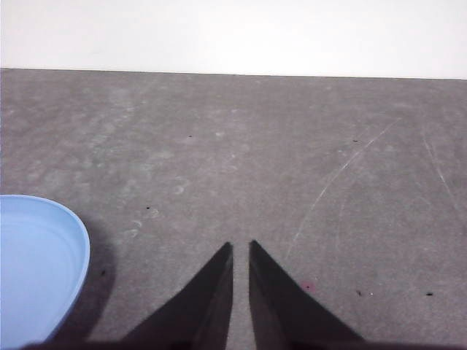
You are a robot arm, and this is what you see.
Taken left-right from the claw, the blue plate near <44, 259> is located 6.2 inches to the left.
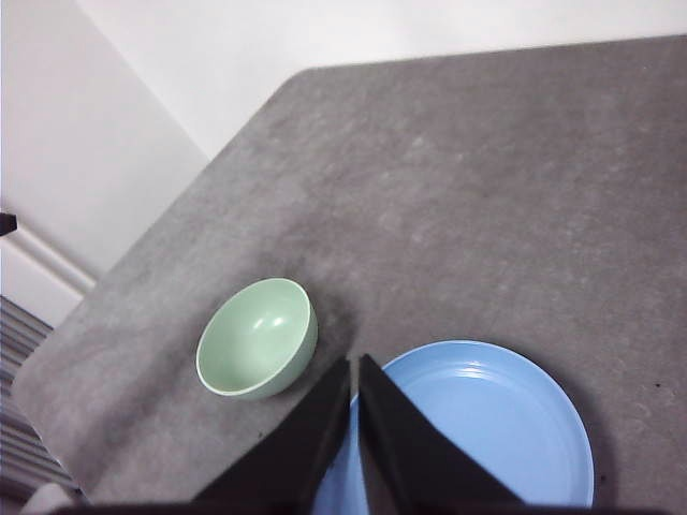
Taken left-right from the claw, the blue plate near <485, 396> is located 4.4 inches to the right.
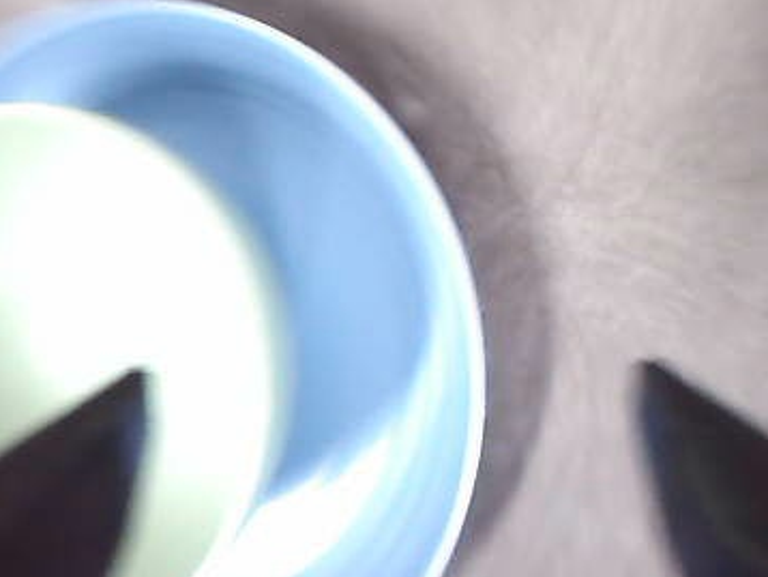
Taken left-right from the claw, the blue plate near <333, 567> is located 0.6 inches to the left.
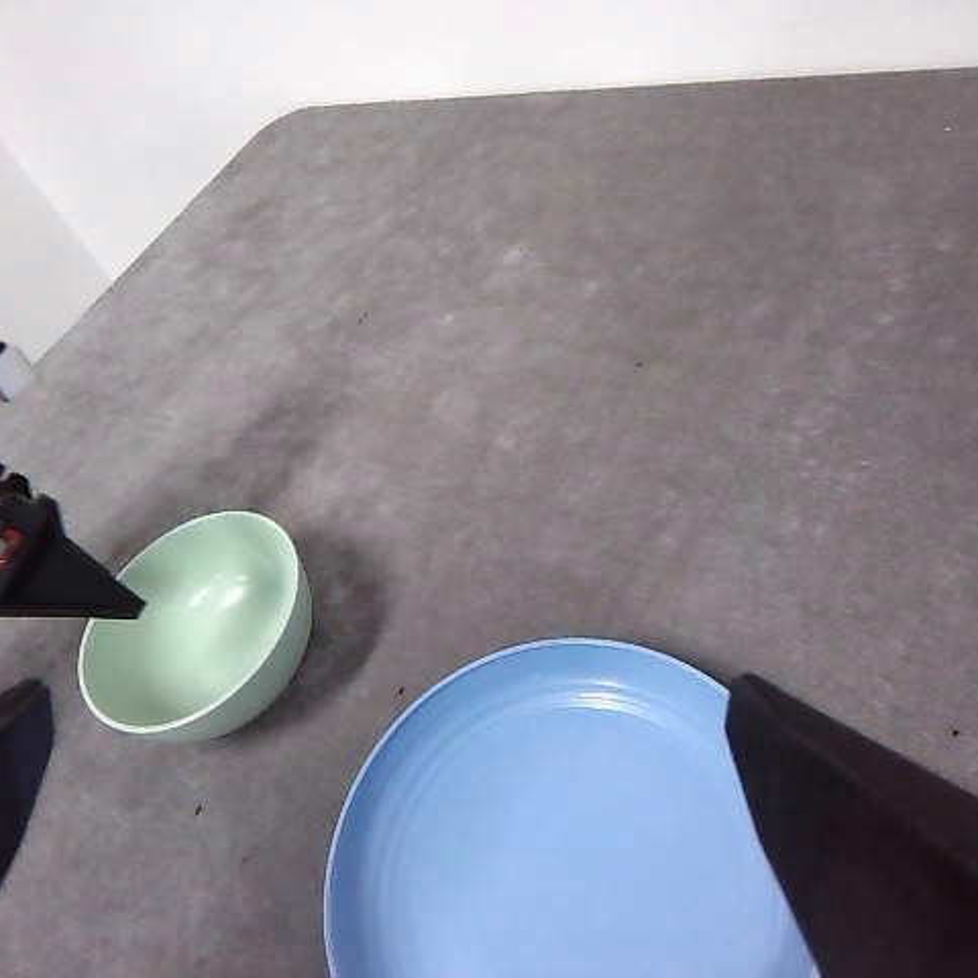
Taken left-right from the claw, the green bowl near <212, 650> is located 4.1 inches to the left.
